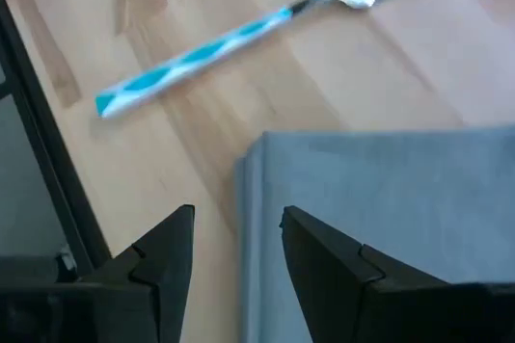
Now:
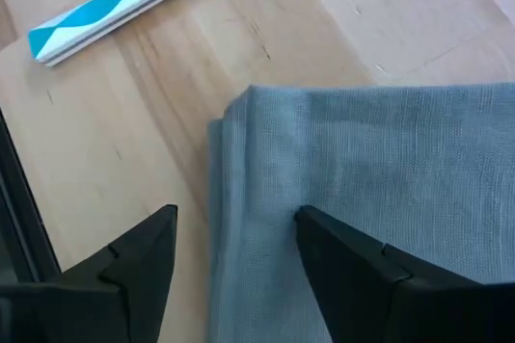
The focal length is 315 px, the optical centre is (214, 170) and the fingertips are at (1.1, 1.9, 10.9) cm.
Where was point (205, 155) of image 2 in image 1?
[232, 182]
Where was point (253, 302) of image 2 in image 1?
[275, 301]
